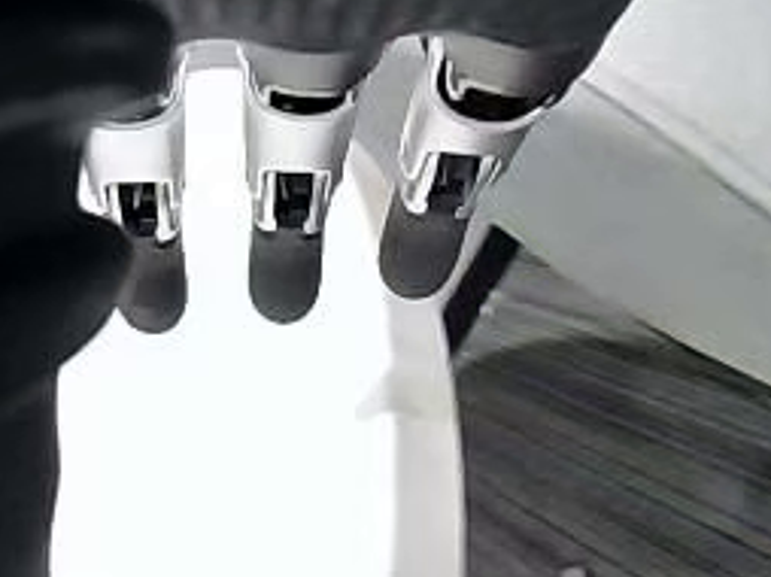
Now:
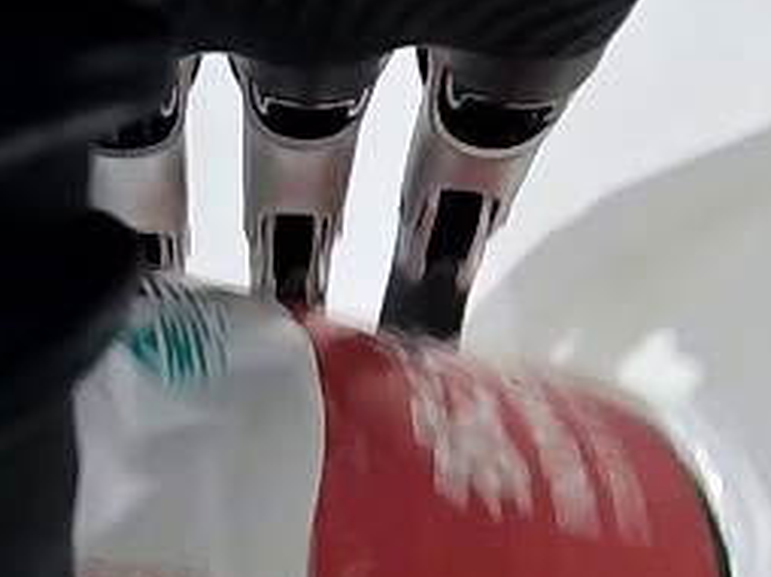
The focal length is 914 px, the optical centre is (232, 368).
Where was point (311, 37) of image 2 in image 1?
on the gripper
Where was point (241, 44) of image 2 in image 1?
on the gripper
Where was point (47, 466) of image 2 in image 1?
on the gripper
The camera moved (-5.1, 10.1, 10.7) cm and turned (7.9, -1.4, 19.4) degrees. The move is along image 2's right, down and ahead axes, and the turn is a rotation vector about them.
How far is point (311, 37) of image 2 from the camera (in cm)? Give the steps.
Match in image 1: it moves with the camera, so can't triangulate
Estimated depth ≈ 8.2 cm
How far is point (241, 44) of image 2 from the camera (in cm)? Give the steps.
Match in image 1: it moves with the camera, so can't triangulate
Estimated depth ≈ 8.4 cm
